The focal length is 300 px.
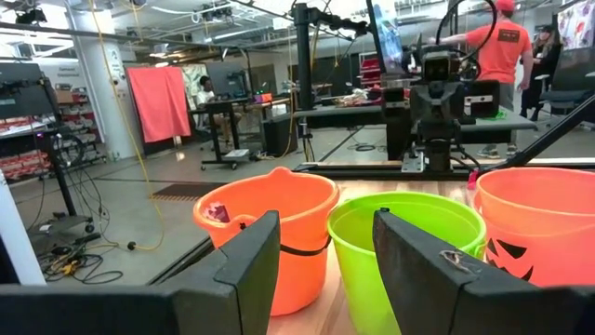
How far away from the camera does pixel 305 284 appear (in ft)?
1.082

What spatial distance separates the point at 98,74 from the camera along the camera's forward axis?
4753mm

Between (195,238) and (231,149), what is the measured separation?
2749 mm

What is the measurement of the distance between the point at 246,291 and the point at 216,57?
6163mm

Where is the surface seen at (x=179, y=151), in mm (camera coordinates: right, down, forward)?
(-2275, -365, 5686)

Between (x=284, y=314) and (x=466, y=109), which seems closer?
(x=284, y=314)

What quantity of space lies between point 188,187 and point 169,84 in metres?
2.112

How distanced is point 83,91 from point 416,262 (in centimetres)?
603.9

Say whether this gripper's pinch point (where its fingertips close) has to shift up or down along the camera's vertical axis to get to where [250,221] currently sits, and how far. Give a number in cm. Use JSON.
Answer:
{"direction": "down", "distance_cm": 2.8}

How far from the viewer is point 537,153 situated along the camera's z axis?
2.119 ft

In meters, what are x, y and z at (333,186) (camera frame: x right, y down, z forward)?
(0.039, 0.019, 0.351)

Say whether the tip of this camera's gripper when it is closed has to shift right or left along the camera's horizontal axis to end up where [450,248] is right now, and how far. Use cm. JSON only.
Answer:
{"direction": "right", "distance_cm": 2.7}

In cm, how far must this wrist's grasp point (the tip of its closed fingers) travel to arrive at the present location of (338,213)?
23.1

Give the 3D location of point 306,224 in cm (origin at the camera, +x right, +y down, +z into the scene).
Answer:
(0.6, 5.2, 29.0)

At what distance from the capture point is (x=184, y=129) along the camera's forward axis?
514.8 cm

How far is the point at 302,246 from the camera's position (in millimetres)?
297

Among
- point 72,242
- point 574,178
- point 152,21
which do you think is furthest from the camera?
point 152,21

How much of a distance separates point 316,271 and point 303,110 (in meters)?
0.917

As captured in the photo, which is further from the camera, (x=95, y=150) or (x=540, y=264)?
(x=95, y=150)

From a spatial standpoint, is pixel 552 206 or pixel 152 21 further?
pixel 152 21

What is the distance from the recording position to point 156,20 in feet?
17.001

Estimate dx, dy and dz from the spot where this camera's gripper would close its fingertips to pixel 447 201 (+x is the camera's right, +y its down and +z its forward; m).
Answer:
(0.150, 0.015, 0.216)

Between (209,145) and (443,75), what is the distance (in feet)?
18.155

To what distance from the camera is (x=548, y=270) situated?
300mm

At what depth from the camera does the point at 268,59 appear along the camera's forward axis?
18.006 feet

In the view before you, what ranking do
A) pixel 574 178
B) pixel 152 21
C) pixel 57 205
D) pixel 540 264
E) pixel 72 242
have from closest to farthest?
pixel 540 264
pixel 574 178
pixel 72 242
pixel 57 205
pixel 152 21

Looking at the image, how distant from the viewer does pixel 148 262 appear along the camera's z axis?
218.3cm
